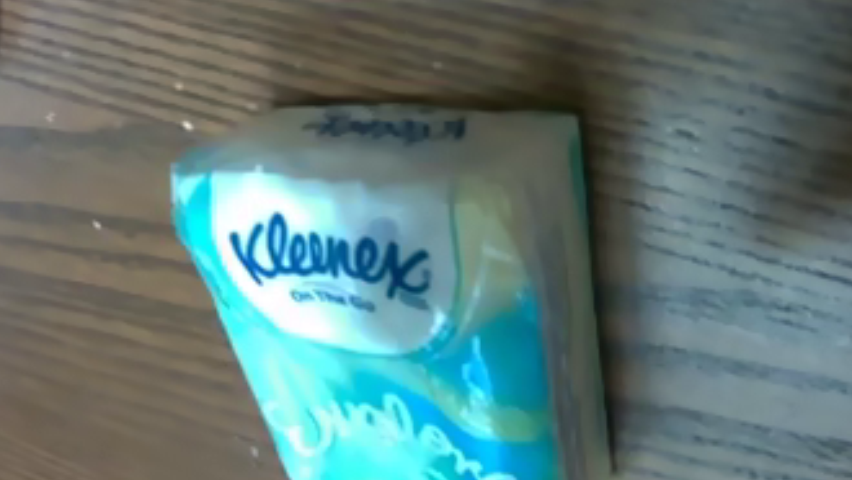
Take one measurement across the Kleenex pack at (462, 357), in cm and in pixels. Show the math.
Real span ≈ 5.1 cm
Edges: (250, 377), (594, 345)
Apparent span = √((594 − 250)² + (377 − 345)²) = 345 px
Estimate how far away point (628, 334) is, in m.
0.129
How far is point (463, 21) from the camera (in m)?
0.112
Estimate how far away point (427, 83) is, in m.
0.119
